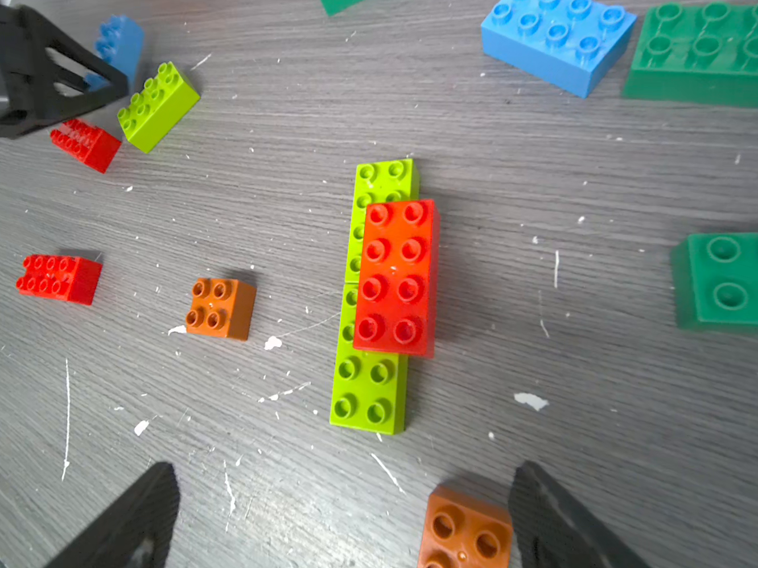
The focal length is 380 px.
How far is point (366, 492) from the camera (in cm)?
18.3
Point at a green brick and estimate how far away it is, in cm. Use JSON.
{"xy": [717, 53], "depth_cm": 15.4}
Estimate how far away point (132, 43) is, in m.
0.33
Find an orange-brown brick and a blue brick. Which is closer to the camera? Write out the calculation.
Orange-brown brick: at (467, 527), depth ≈ 14.7 cm
Blue brick: at (550, 32), depth ≈ 18.5 cm
Comparison: 14.7 < 18.5
Closer: orange-brown brick
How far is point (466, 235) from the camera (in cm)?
19.7
